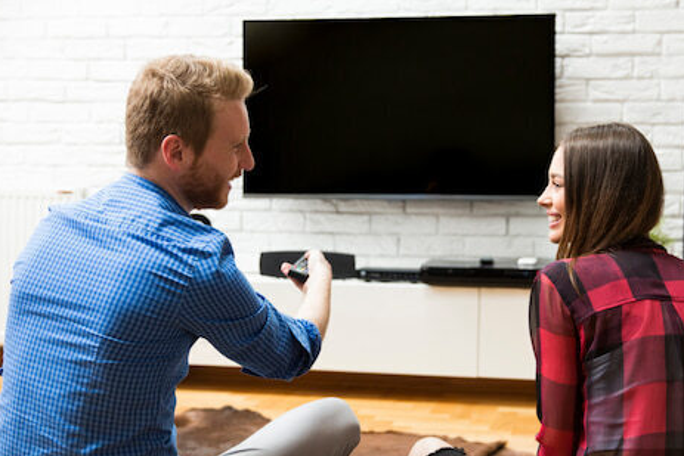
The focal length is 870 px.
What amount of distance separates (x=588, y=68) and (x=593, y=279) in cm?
227

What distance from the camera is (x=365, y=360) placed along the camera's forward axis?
3.26m

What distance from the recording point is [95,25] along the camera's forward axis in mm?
3761

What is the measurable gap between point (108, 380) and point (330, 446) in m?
0.55

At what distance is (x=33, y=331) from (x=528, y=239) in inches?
95.0

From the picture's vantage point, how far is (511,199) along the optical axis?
330 centimetres

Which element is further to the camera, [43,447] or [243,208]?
[243,208]

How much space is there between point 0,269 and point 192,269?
2.70m

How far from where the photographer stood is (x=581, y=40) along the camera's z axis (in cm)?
333

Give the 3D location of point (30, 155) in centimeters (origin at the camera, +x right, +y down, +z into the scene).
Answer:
(-133, -31, 383)

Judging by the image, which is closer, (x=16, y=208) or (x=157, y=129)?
(x=157, y=129)

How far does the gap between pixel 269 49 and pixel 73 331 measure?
235 centimetres

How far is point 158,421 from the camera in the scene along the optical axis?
136 centimetres

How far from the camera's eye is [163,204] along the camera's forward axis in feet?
4.49

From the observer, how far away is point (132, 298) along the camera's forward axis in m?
1.27

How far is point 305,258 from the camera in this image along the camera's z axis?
1686mm

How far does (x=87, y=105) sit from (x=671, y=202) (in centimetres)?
241

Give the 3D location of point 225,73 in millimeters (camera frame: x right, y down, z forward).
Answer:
(-187, -249, 1428)

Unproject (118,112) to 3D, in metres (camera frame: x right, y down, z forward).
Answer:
(-0.93, -0.48, 3.74)

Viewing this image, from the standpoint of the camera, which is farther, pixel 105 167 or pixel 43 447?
pixel 105 167

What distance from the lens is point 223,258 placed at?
4.30 feet
